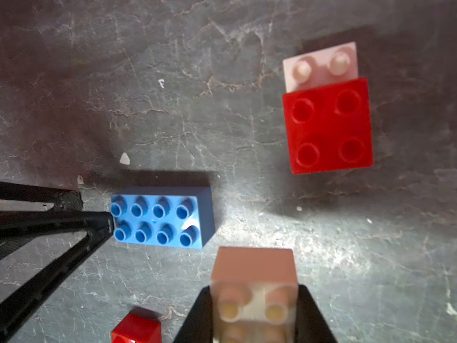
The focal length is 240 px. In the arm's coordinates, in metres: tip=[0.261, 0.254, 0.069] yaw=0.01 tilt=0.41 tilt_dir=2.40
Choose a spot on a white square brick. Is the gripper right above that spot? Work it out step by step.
White square brick: at (254, 326)
Spot straight below the gripper: (249, 303)
Error right in the picture ≈ 0.005 m
Error up in the picture ≈ -0.001 m
Picture right, in the arm's axes = (cos(yaw), sin(yaw)) = (cos(0.01), sin(0.01)) = (1.000, 0.010)
Picture up, in the arm's axes = (-sin(yaw), cos(yaw)) = (-0.010, 1.000)
Move = error right · picture right + error up · picture up = 0.005 · (1.000, 0.010) + (-0.001) · (-0.010, 1.000) = (0.005, -0.001) m
Goal = tip + move = (0.261, 0.254) + (0.005, -0.001) = (0.266, 0.253) m
Length of the move = √(0.005² + (-0.001)²) = 0.005 m
Lined up (within 0.02 m)? 0.005 < 0.02, so yes
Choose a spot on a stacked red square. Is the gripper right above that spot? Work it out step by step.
Stacked red square: at (328, 125)
Spot straight below the gripper: (249, 303)
Error right in the picture ≈ 0.026 m
Error up in the picture ≈ 0.066 m
Picture right, in the arm's axes = (cos(yaw), sin(yaw)) = (cos(0.01), sin(0.01)) = (1.000, 0.010)
Picture up, in the arm's axes = (-sin(yaw), cos(yaw)) = (-0.010, 1.000)
Move = error right · picture right + error up · picture up = 0.026 · (1.000, 0.010) + 0.066 · (-0.010, 1.000) = (0.025, 0.066) m
Goal = tip + move = (0.261, 0.254) + (0.025, 0.066) = (0.286, 0.320) m
Length of the move = √(0.025² + 0.066²) = 0.071 m
Lined up (within 0.02 m)? 0.071 ≥ 0.02, so no
